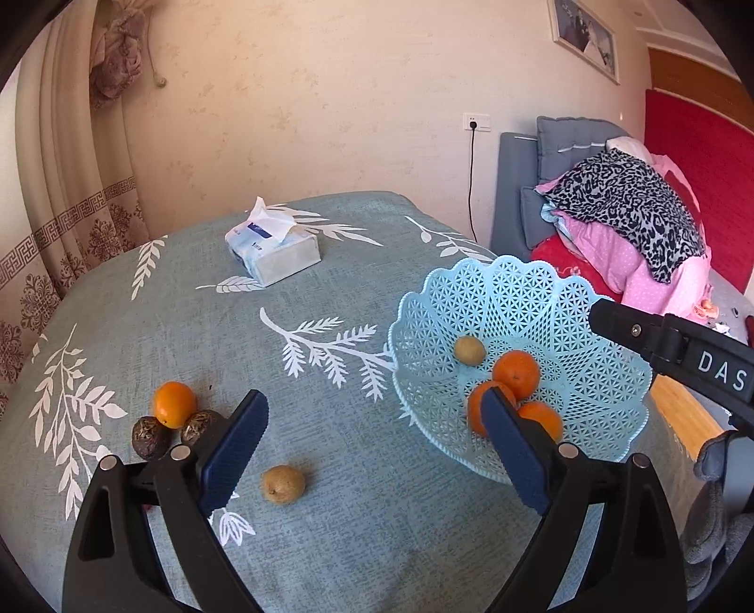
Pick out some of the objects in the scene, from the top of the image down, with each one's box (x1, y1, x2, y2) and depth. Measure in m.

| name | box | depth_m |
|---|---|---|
| grey cushion | [537, 116, 629, 183] | 1.084 |
| grey cushion | [520, 187, 556, 249] | 1.265 |
| tissue pack | [225, 199, 321, 287] | 0.327 |
| light blue plastic basket | [388, 256, 651, 483] | 0.185 |
| brown kiwi | [454, 336, 486, 366] | 0.228 |
| orange fruit | [492, 350, 541, 401] | 0.190 |
| orange fruit | [153, 381, 197, 429] | 0.179 |
| orange fruit | [467, 381, 516, 438] | 0.179 |
| orange fruit | [518, 401, 563, 443] | 0.164 |
| brown kiwi | [261, 465, 306, 505] | 0.147 |

